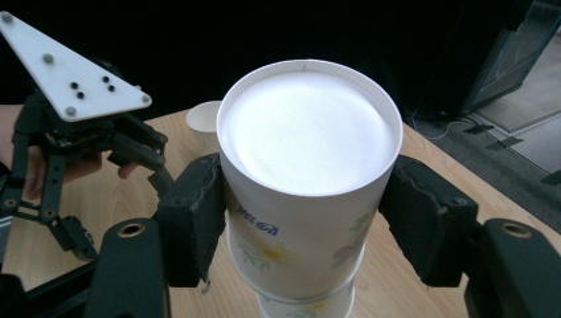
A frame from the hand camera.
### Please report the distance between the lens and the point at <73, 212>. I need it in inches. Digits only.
14.5

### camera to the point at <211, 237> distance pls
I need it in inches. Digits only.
3.1

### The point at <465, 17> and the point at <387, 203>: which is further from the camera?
point at <465, 17>

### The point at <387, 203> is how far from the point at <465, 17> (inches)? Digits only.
64.8

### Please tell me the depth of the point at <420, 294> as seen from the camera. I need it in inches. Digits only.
11.6

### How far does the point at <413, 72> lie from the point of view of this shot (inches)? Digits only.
63.0

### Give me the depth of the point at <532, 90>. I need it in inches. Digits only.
76.4

